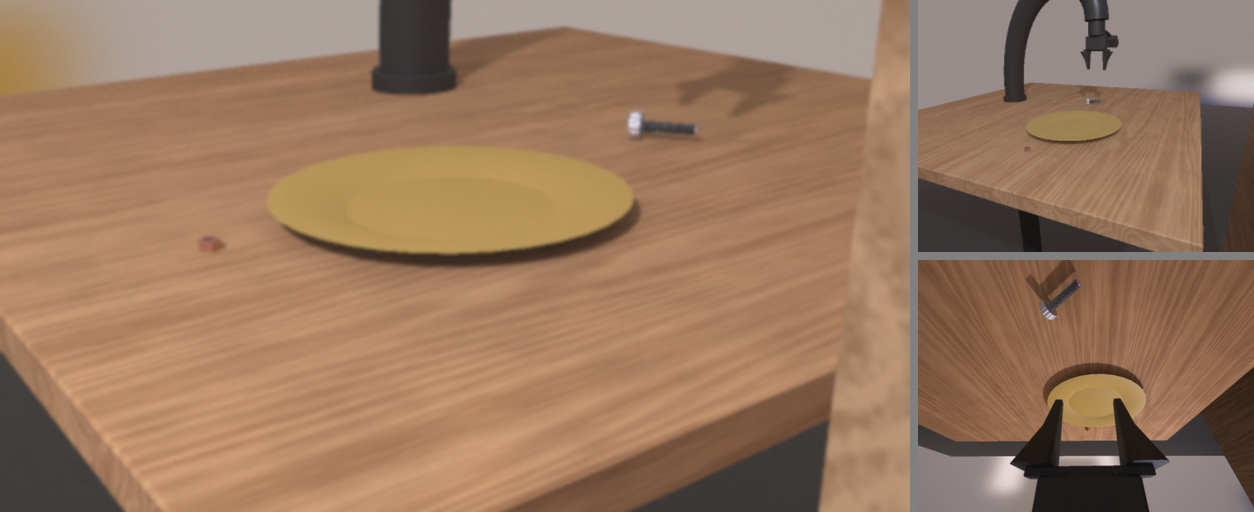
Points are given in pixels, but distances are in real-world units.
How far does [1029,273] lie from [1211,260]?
20.3cm

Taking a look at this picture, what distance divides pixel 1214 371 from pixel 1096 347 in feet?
0.812

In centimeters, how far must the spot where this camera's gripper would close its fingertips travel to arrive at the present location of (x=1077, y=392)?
19.8

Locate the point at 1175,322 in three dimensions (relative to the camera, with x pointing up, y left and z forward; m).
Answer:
(0.093, -0.131, 0.208)

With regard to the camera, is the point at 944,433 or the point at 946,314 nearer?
the point at 946,314

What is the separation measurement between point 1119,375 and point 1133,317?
11.8 cm

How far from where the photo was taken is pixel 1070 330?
0.218m

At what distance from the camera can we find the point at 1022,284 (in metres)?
0.173

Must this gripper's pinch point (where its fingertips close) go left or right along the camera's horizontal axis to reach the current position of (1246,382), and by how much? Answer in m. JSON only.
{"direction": "right", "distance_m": 0.536}

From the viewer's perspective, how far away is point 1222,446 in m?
0.565

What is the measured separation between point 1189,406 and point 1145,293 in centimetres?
34.1

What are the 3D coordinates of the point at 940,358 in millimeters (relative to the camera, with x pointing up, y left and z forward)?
(52, 268, 261)

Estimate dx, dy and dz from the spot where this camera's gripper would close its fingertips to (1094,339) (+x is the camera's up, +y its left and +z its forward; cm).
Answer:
(8.9, -1.2, 9.4)

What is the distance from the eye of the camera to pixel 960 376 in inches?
11.80

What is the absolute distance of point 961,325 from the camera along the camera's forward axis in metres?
0.213

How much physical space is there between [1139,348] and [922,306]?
32.2 centimetres

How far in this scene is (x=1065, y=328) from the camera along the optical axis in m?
0.216

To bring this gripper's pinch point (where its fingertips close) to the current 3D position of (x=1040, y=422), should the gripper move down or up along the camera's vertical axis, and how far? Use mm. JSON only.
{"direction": "down", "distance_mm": 106}

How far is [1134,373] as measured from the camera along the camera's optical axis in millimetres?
290

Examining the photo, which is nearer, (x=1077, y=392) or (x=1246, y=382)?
(x=1077, y=392)

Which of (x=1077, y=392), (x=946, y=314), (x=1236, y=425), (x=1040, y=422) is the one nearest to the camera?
(x=946, y=314)

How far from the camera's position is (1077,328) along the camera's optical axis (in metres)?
0.215

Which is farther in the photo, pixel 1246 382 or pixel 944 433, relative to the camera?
pixel 944 433

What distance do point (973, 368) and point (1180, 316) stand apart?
1.216 ft

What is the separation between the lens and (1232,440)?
52.5cm

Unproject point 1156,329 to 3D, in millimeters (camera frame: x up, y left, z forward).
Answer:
(86, -108, 217)

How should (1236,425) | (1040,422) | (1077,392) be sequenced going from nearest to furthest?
(1077,392), (1040,422), (1236,425)
